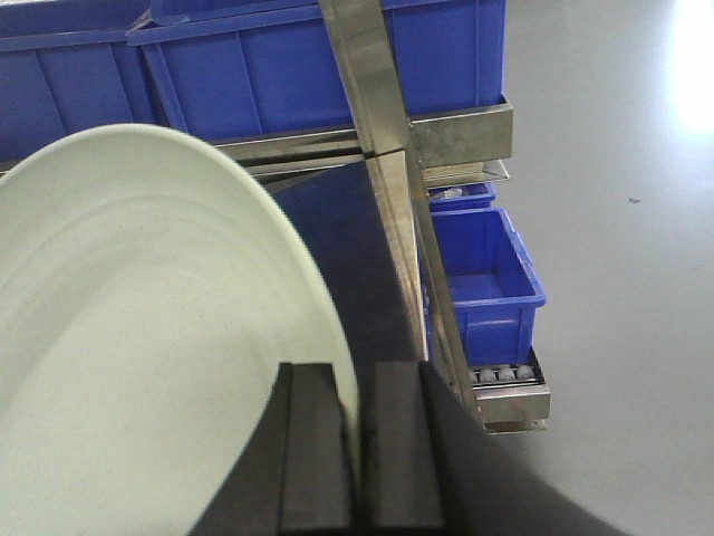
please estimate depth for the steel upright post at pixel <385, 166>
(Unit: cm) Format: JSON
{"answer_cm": 64.0}
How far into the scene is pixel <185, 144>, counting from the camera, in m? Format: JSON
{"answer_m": 0.157}
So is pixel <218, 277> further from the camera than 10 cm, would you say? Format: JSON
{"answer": true}
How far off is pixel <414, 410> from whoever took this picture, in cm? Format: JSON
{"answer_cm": 9.8}
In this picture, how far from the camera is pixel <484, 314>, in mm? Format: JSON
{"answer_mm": 1031}
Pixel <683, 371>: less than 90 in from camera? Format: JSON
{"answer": true}
